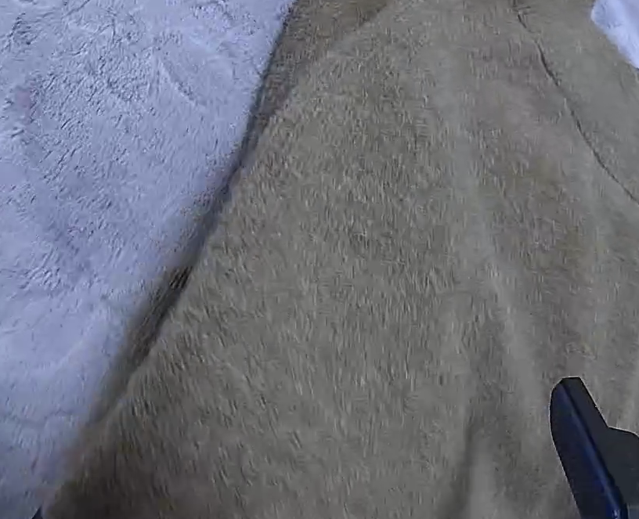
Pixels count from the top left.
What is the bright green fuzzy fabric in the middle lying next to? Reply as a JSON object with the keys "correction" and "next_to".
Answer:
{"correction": "the fuzzy fabric in the middle is brown, not bright green", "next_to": "a pale, whitish plush fabric"}
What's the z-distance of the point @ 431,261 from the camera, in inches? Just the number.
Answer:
5.0
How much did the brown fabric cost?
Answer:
Can't tell from the photo.
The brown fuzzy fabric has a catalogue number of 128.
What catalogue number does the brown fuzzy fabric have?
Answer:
Its catalogue number is 128.
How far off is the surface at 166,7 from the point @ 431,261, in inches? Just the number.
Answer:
4.2
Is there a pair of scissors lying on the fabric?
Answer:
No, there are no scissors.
